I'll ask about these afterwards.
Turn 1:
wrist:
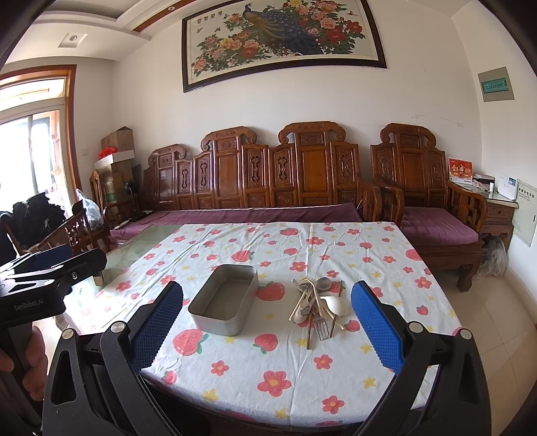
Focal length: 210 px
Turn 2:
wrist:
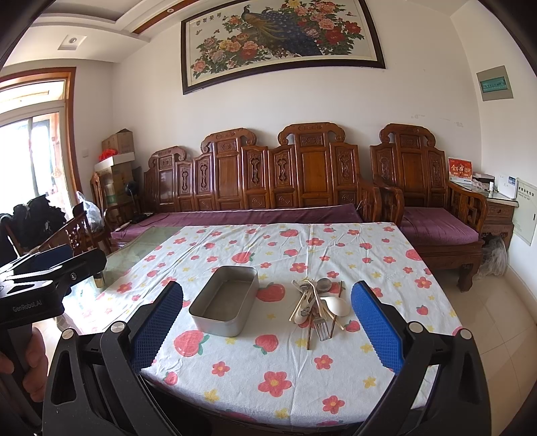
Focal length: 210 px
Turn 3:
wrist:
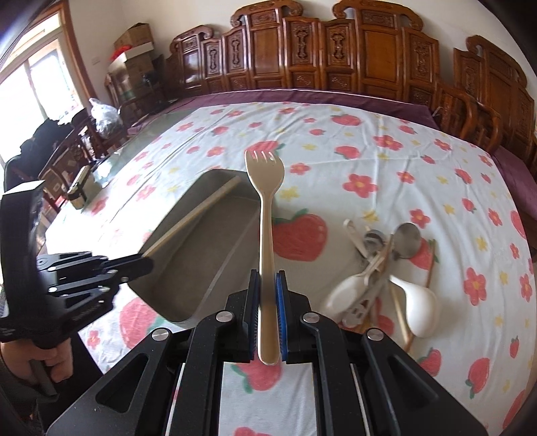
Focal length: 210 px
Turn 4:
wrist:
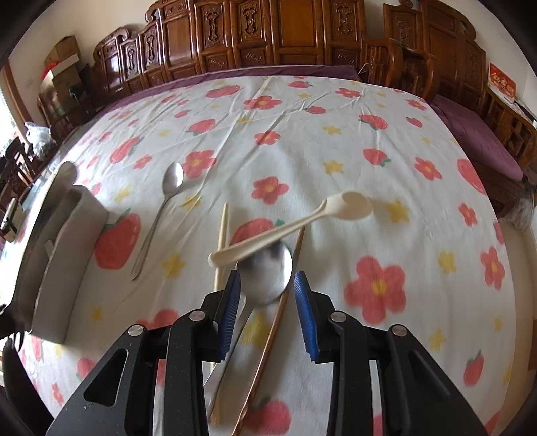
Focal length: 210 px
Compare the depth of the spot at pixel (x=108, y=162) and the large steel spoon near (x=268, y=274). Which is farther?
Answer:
spot at pixel (x=108, y=162)
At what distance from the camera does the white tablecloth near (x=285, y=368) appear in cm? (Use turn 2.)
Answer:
31
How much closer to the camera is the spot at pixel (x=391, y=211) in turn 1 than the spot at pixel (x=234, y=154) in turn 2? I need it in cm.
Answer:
61
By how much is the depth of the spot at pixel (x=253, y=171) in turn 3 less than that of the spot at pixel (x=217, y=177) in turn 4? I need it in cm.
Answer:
4
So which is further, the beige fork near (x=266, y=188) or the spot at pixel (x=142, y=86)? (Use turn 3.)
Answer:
spot at pixel (x=142, y=86)
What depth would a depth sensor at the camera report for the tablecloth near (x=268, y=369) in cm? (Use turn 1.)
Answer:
32
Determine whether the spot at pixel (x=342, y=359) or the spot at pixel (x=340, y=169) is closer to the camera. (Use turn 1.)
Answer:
spot at pixel (x=342, y=359)
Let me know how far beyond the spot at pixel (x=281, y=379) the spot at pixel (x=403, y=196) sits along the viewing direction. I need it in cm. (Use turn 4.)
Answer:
7
